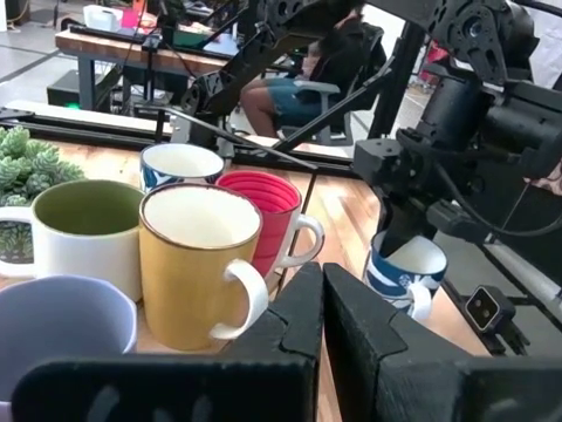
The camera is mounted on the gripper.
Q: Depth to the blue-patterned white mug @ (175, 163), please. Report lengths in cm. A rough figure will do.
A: About 40 cm from the camera.
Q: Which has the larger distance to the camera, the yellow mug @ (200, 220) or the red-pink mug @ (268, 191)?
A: The more distant is the red-pink mug.
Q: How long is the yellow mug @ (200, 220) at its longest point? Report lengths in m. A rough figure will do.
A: My estimate is 0.14 m.
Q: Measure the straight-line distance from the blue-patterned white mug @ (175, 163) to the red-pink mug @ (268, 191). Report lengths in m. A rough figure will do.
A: That's roughly 0.10 m.
